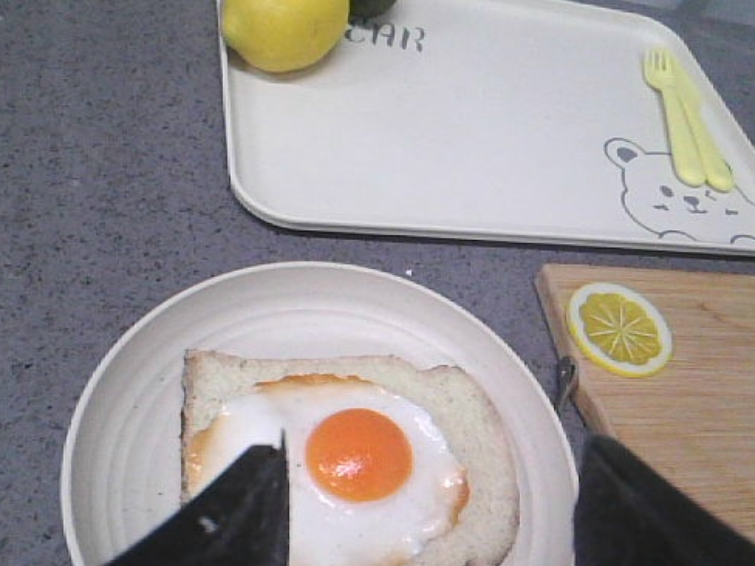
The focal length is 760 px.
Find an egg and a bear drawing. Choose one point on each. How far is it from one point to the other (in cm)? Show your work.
Egg: at (375, 477), depth ≈ 29.1 cm
Bear drawing: at (670, 207), depth ≈ 49.5 cm
Difference across the image ≈ 22.1 cm
Depth difference = 49.5 - 29.1 = 20.4 cm
Total distance = √(difference across the image² + depth difference²) = √(22.1² + 20.4²) = 30.1 cm
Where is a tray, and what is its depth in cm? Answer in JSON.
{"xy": [485, 113], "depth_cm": 50.0}
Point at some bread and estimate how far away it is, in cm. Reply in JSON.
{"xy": [478, 543], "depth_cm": 29.9}
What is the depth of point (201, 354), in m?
0.310
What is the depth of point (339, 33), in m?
0.459
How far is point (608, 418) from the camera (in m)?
0.356
